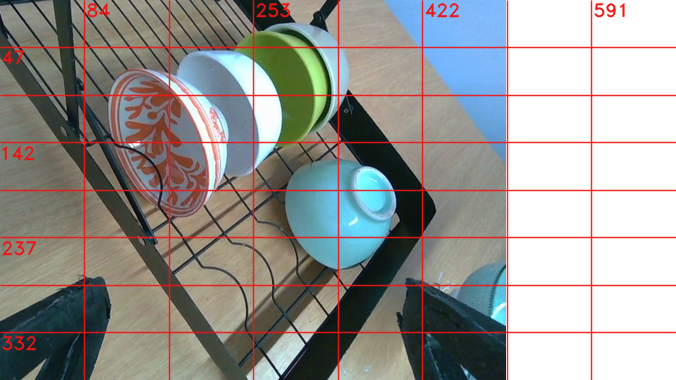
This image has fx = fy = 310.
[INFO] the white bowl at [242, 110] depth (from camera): 23.7 centimeters
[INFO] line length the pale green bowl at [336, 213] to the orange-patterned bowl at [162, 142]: 17.1 centimeters
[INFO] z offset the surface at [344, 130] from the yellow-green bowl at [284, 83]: 9.5 centimeters
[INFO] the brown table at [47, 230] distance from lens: 24.1 centimeters
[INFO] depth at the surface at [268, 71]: 29.6 centimeters
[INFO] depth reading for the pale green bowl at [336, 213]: 28.0 centimeters
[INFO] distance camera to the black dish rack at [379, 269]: 32.5 centimeters
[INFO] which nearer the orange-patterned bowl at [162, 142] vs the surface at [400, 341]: the orange-patterned bowl at [162, 142]
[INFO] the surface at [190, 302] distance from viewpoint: 20.1 centimeters
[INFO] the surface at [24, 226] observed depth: 23.5 centimeters
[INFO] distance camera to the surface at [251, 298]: 29.1 centimeters
